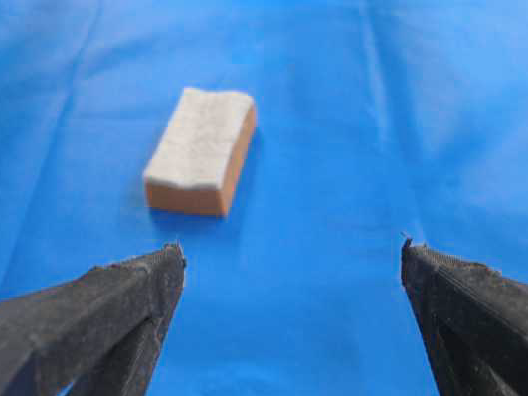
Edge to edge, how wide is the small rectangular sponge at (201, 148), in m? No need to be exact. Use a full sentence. The physical width of the small rectangular sponge at (201, 148) comes out to 0.06 m.
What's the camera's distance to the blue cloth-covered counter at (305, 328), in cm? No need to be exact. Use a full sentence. The range from the camera to the blue cloth-covered counter at (305, 328) is 37 cm.
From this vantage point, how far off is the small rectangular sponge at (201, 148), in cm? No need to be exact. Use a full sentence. Along the camera's viewing axis, the small rectangular sponge at (201, 148) is 45 cm out.
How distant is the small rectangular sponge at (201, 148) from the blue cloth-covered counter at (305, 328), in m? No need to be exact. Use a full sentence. The distance of the blue cloth-covered counter at (305, 328) from the small rectangular sponge at (201, 148) is about 0.16 m.
